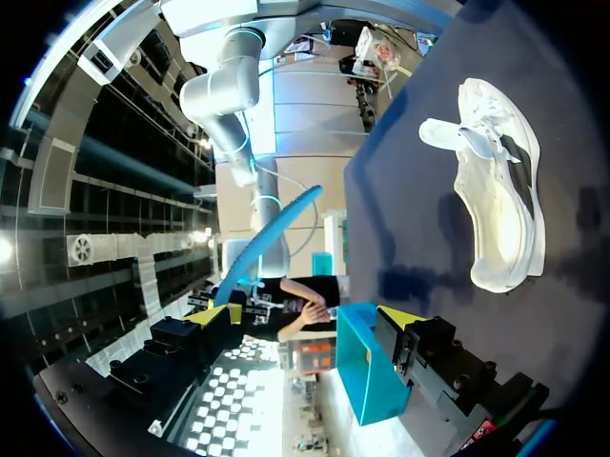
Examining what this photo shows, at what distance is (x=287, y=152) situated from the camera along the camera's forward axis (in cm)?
213.3

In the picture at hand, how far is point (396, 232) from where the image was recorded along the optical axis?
0.545 metres

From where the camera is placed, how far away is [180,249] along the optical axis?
16.737 feet

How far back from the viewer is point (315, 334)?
2.586 meters

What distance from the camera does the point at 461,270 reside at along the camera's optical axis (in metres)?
0.281

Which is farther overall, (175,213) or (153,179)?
(175,213)

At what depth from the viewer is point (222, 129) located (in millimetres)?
430

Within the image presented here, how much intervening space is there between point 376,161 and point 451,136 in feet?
1.688

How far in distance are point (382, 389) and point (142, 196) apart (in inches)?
208.79

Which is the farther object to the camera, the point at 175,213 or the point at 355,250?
the point at 175,213

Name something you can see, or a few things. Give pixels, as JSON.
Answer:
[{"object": "shoe", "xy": [496, 190]}]

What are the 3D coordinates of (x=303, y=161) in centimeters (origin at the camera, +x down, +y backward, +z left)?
(-80.3, -215.2, -0.4)

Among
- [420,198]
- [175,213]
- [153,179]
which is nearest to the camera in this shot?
[420,198]

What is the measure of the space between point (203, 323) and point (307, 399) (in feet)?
23.749

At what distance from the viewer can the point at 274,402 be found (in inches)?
191.92

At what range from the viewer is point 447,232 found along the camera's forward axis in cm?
32.5

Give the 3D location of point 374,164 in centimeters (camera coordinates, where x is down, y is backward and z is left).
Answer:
(-24.6, -65.7, -25.2)

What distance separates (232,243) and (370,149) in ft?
1.898
